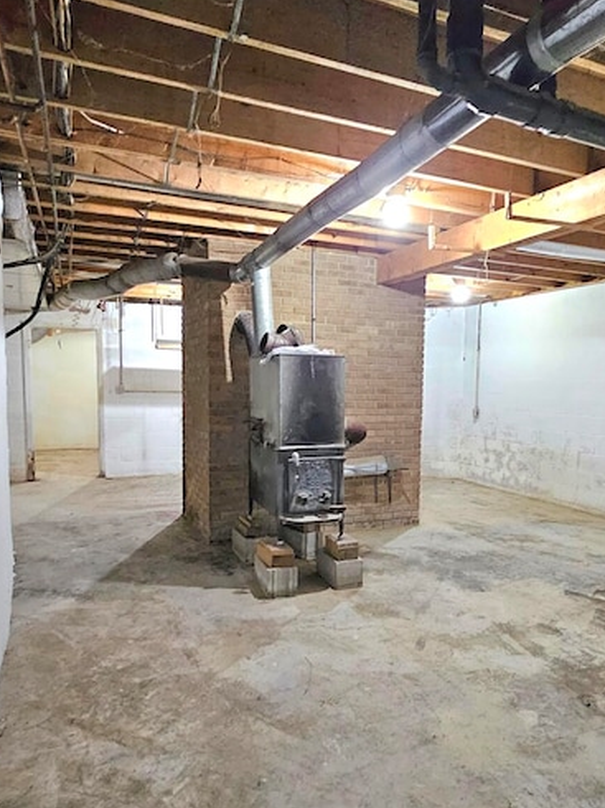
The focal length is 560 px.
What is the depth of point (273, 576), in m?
3.523
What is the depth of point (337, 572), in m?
3.681
